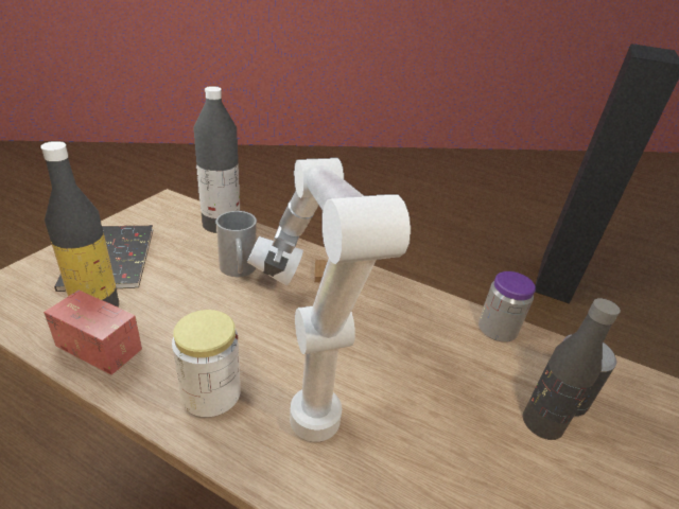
Depth comparison between the jar at pixel <207, 362> and the mug at pixel <236, 242>: which is farther? mug
Depth comparison between pixel <119, 264> and pixel <96, 204>: which is farther? pixel <96, 204>
Depth comparison between the bottle at pixel <216, 160> and pixel <268, 214>: which is farther? pixel <268, 214>
Depth comparison between pixel <134, 387> and pixel <134, 231>: which is farther? pixel <134, 231>
Depth comparison between pixel <66, 400> and pixel <610, 213>: which is farther? pixel <610, 213>
How far from the mug at pixel <236, 242> is the bottle at pixel <216, 160> (cm)? 20.1
Calculate the distance from the jar at pixel <207, 362> to pixel <134, 231>. I need it in cm. 53.4
Please give distance of pixel <268, 214> from pixel <66, 400>. I need it in cm. 138.4
